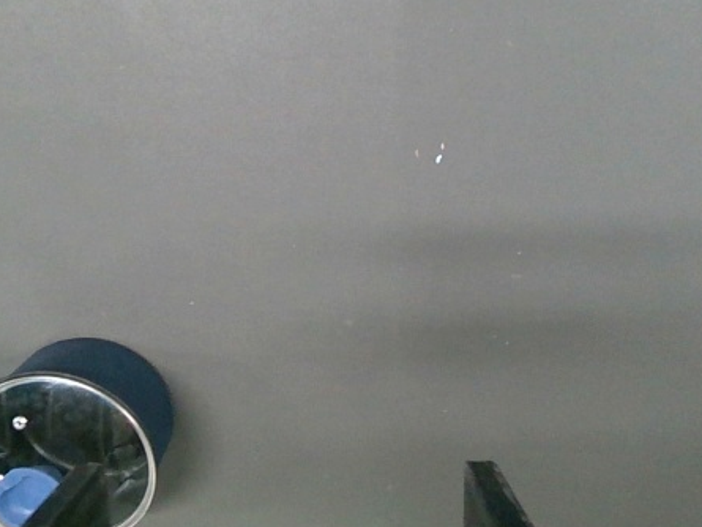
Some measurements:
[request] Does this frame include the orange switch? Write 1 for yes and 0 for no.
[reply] 0
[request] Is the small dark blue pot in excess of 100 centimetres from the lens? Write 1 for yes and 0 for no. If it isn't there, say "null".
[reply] 0
